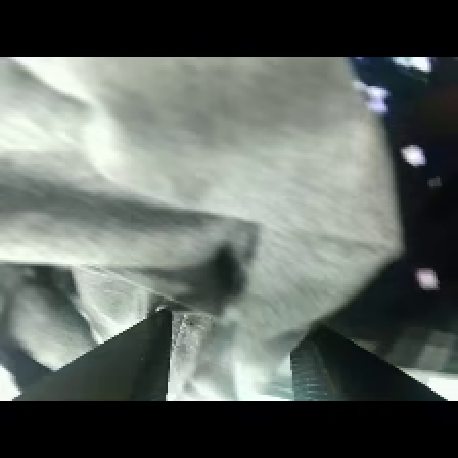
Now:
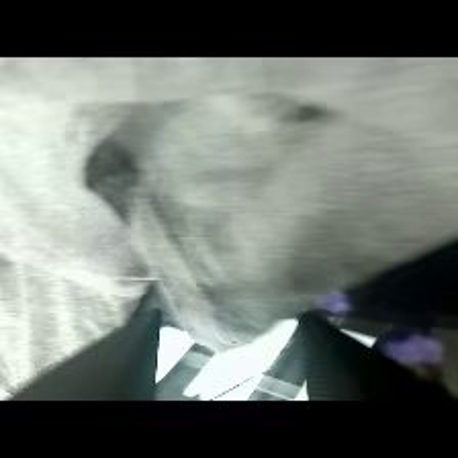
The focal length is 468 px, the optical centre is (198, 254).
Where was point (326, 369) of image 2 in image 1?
on the gripper
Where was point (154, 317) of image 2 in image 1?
on the gripper
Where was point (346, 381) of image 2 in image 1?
on the gripper
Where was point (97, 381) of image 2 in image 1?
on the gripper
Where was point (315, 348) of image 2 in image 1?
on the gripper
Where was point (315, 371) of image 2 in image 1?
on the gripper
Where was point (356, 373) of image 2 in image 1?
on the gripper
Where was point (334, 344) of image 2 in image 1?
on the gripper
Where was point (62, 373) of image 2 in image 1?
on the gripper
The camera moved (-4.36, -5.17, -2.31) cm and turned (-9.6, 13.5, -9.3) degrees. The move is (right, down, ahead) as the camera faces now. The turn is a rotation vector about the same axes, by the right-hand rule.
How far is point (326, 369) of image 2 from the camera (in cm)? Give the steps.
Match in image 1: it moves with the camera, so can't triangulate
Depth ≈ 13.7 cm
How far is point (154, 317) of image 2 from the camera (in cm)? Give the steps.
Match in image 1: it moves with the camera, so can't triangulate
Depth ≈ 15.5 cm
